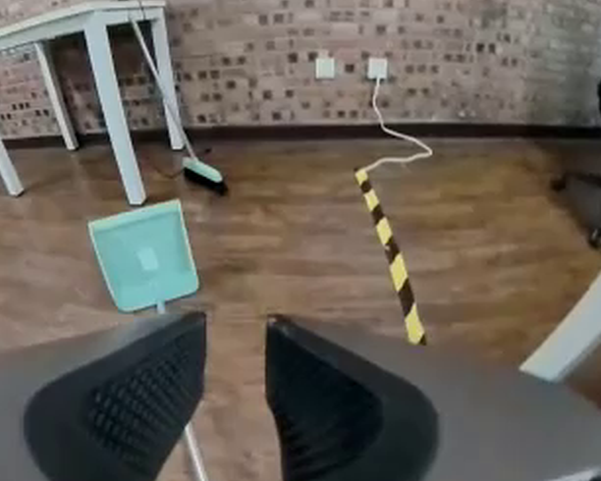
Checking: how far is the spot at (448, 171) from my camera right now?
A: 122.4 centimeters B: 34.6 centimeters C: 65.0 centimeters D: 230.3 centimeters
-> A
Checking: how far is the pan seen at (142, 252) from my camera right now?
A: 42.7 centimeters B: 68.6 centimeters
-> B
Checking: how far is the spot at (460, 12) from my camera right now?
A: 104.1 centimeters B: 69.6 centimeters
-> A
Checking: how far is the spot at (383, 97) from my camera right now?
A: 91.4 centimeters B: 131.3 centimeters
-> B
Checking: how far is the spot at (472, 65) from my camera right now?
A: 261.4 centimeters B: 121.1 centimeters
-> B
